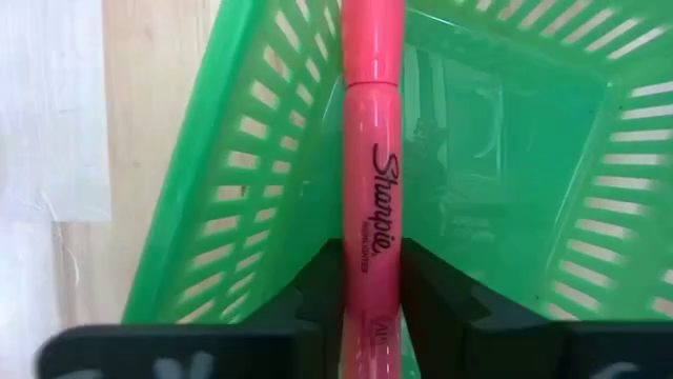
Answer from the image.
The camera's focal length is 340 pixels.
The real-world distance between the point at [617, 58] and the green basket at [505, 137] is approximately 4.0 cm.
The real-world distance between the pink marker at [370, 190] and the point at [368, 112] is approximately 2.0 cm.
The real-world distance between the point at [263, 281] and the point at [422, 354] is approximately 5.7 cm.
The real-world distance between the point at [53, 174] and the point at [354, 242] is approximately 10.4 cm.
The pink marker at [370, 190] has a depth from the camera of 8.9 cm.
